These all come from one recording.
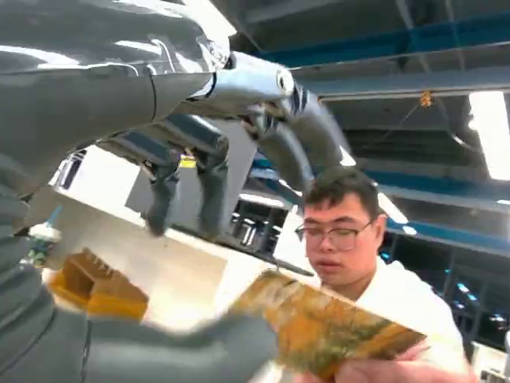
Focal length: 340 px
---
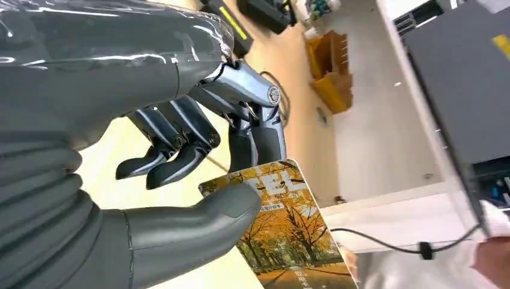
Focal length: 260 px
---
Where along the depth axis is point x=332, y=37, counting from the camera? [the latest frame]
817 mm
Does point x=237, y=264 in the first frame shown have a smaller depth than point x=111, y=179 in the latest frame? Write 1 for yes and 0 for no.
0
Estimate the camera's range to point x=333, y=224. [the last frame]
463 mm
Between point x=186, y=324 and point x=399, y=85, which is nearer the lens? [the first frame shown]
point x=186, y=324
